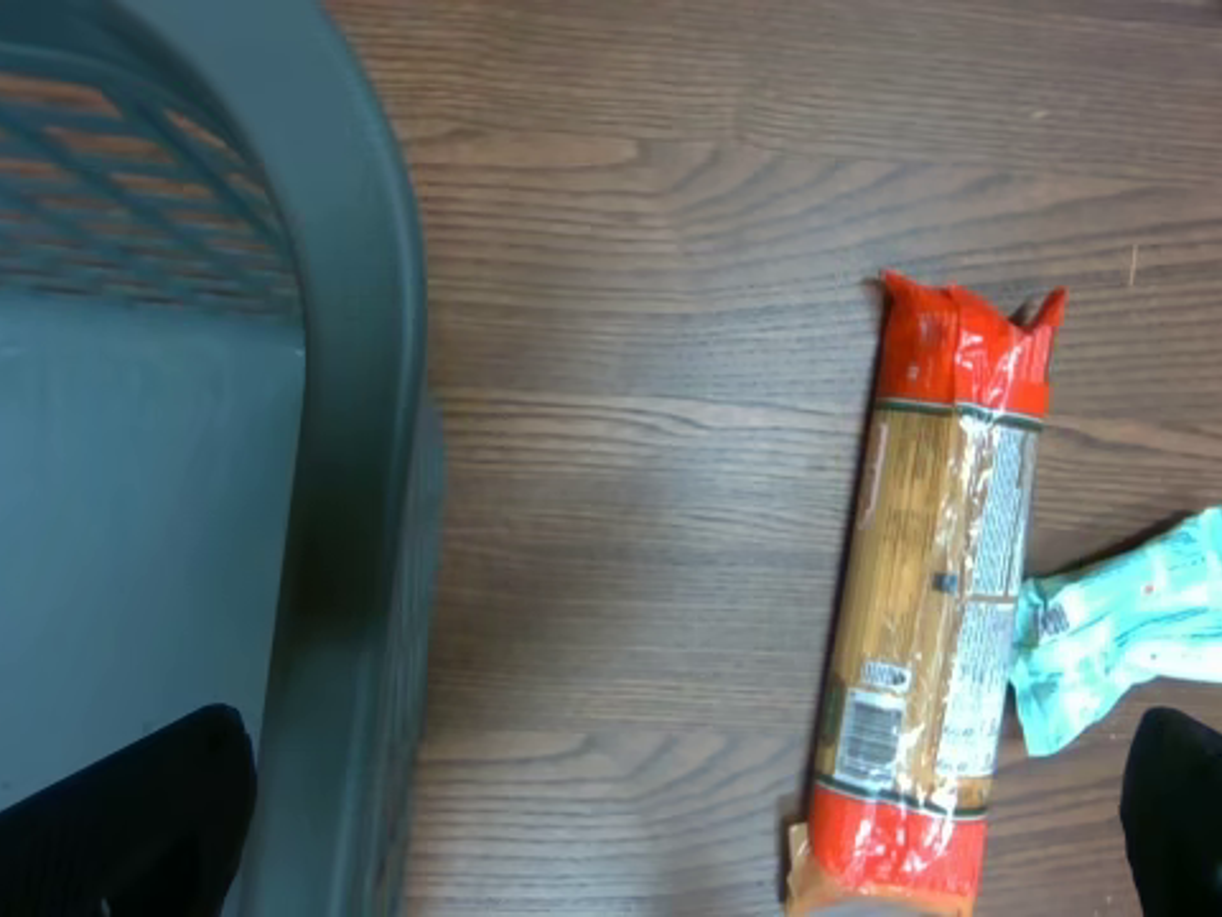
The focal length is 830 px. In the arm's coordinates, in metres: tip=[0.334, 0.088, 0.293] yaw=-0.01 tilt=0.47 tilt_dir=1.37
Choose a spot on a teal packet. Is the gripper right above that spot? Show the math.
Teal packet: at (1149, 615)
Going straight down, the gripper lands at: (613, 533)
Error right in the picture ~ 0.252 m
Error up in the picture ~ -0.036 m
Picture right, in the arm's axes = (cos(yaw), sin(yaw)) = (cos(-0.01), sin(-0.01)) = (1.000, -0.010)
Picture up, in the arm's axes = (-sin(yaw), cos(yaw)) = (0.010, 1.000)
Move = error right * picture right + error up * picture up = 0.252 * (1.000, -0.010) + (-0.036) * (0.010, 1.000) = (0.252, -0.039) m
Target = tip + move = (0.334, 0.088) + (0.252, -0.039) = (0.586, 0.049) m
Length of the move = sqrt(0.252**2 + (-0.039)**2) = 0.255 m
Lined up (within 0.02 m)? 0.255 >= 0.02, so no
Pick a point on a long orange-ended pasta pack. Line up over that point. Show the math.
Long orange-ended pasta pack: at (889, 839)
Going straight down, the gripper lands at: (613, 533)
Error right in the picture ~ 0.127 m
Error up in the picture ~ -0.138 m
Picture right, in the arm's axes = (cos(yaw), sin(yaw)) = (cos(-0.01), sin(-0.01)) = (1.000, -0.010)
Picture up, in the arm's axes = (-sin(yaw), cos(yaw)) = (0.010, 1.000)
Move = error right * picture right + error up * picture up = 0.127 * (1.000, -0.010) + (-0.138) * (0.010, 1.000) = (0.126, -0.139) m
Target = tip + move = (0.334, 0.088) + (0.126, -0.139) = (0.460, -0.051) m
Length of the move = sqrt(0.126**2 + (-0.139)**2) = 0.188 m
Lined up before moving (within 0.02 m)? 0.188 >= 0.02, so no
